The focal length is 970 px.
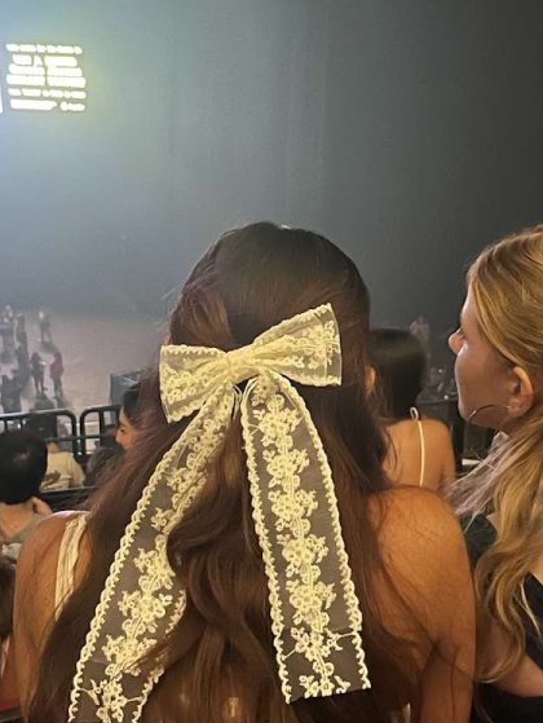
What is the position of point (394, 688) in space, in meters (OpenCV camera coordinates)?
(0.13, 0.34, 1.05)

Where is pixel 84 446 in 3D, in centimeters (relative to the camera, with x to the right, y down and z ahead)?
(-108, 49, 568)

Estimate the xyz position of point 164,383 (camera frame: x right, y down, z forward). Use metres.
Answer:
(-0.11, 0.02, 1.00)

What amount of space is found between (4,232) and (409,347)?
168 inches

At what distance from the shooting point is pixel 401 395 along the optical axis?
8.50 ft

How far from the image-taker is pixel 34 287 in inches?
255

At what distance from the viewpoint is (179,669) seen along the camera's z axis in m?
0.98

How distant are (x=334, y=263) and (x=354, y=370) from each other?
0.40 feet

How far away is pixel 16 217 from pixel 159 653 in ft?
18.2

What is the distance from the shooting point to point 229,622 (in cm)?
97

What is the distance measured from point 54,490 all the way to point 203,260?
330 cm

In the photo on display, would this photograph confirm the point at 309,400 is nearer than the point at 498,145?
Yes

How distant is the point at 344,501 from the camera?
3.36 ft

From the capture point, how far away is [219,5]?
5.63 m

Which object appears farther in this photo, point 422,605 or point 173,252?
point 173,252

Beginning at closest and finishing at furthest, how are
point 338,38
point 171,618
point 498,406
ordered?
1. point 171,618
2. point 498,406
3. point 338,38

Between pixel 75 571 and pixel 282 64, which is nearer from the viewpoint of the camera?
pixel 75 571

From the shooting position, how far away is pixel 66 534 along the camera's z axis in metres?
1.09

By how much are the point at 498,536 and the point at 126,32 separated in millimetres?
5104

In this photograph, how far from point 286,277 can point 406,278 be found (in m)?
5.47

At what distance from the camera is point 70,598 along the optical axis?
1037 mm

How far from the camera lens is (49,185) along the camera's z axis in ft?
20.0

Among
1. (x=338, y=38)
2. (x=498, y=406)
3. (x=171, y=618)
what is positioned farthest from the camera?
(x=338, y=38)
